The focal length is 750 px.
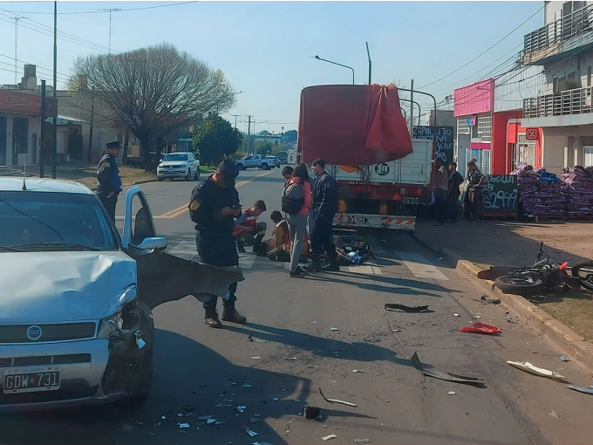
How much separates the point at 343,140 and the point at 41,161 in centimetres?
2320

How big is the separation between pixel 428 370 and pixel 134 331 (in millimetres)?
3001

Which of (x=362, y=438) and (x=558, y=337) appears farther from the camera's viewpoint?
(x=558, y=337)

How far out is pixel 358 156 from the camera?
626 inches

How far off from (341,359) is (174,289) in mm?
1762

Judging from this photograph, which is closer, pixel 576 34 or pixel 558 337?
pixel 558 337

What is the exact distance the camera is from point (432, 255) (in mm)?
15668

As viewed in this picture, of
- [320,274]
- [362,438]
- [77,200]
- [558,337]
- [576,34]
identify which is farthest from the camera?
[576,34]

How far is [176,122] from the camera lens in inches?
2391

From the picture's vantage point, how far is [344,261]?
44.9 ft

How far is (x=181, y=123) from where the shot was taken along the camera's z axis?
6094cm

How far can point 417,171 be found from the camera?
16.1m

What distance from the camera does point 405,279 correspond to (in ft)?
40.3

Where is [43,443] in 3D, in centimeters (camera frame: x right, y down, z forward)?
(-166, 144, 490)

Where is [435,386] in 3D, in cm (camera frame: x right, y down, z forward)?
(121, 142, 650)

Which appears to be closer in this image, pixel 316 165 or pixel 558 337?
pixel 558 337

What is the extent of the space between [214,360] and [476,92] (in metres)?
46.1

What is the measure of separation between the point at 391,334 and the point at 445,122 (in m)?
58.7

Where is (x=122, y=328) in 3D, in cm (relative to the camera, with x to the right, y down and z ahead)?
(-119, 72, 513)

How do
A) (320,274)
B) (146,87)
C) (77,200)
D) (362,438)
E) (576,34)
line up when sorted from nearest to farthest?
(362,438), (77,200), (320,274), (576,34), (146,87)

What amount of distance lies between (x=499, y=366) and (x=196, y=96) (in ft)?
181

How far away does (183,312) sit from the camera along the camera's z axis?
29.9ft

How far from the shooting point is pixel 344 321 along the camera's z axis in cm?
902
